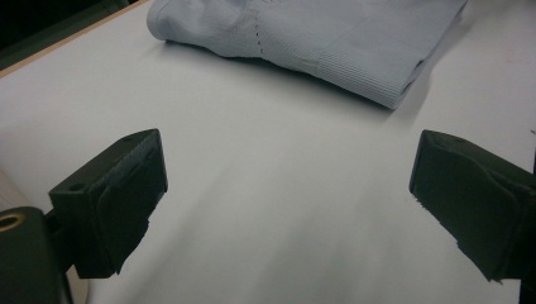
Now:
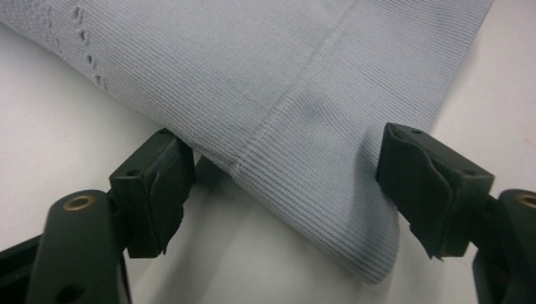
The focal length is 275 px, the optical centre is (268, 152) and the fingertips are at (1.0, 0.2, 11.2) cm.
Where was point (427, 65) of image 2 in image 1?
[425, 31]
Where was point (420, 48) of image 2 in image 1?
[420, 24]
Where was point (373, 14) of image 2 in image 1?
[393, 12]
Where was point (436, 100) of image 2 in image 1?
[430, 45]
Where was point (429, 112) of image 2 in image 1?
[425, 50]
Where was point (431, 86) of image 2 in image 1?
[427, 39]
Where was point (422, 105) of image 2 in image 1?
[421, 47]
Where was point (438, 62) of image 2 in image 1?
[431, 29]
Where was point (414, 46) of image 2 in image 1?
[417, 24]
